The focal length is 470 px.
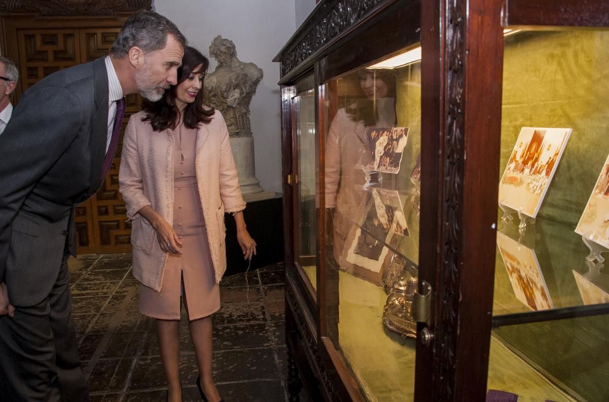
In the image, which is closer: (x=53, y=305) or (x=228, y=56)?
(x=53, y=305)

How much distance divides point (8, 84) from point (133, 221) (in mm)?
1922

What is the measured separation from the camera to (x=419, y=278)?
1.05 meters

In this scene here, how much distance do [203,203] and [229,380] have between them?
1.45m

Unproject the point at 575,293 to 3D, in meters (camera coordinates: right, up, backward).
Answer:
(0.66, -0.22, -1.15)

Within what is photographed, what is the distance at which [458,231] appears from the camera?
0.88 meters

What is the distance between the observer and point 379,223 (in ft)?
5.27

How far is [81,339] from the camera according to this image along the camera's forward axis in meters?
4.05

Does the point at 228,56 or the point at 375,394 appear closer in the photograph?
the point at 375,394

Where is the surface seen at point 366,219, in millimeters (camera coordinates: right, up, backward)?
(225, -66, -1715)

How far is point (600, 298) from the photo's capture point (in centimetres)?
116

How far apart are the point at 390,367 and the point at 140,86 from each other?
5.35 ft

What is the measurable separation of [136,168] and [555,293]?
7.16 ft

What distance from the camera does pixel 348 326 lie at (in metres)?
1.88

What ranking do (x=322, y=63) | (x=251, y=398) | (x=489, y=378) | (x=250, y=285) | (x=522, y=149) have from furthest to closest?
1. (x=250, y=285)
2. (x=251, y=398)
3. (x=322, y=63)
4. (x=522, y=149)
5. (x=489, y=378)

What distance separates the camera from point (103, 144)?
2.09 metres

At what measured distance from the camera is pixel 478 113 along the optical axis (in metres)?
0.84

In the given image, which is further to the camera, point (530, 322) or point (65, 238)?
point (65, 238)

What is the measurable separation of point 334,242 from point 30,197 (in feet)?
4.44

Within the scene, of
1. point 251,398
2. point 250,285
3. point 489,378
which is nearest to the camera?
point 489,378

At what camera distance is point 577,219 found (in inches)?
49.9

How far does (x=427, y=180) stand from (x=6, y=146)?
1.62m

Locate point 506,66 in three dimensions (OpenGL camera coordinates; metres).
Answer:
(0.38, 0.26, -0.90)
